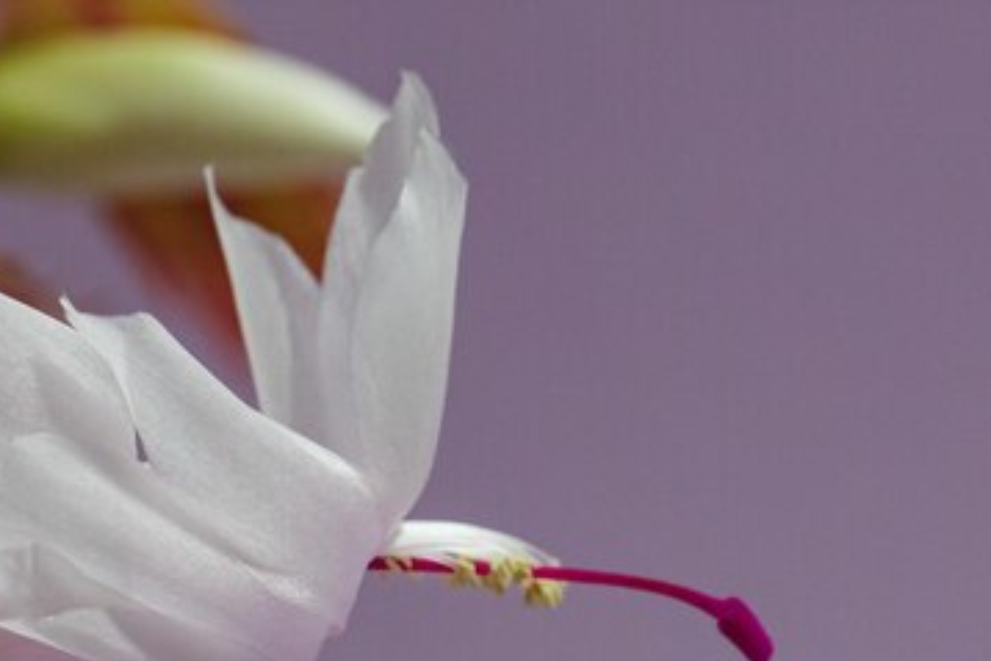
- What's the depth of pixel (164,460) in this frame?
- The depth is 0.180 metres.
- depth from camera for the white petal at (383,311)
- Estimated at 0.183 metres.
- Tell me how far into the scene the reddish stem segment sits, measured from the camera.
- I'd say 0.193 metres.
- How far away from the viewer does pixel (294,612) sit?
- About 0.182 metres from the camera.
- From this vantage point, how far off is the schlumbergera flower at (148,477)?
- 0.179 metres.
